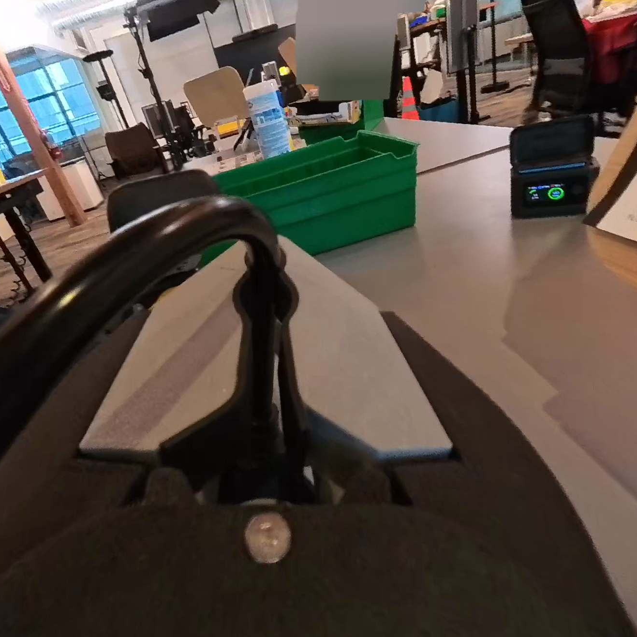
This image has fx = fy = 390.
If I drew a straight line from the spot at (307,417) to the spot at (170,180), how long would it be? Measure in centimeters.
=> 10.9
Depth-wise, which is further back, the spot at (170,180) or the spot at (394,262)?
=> spot at (394,262)
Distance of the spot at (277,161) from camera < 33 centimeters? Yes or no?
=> No.
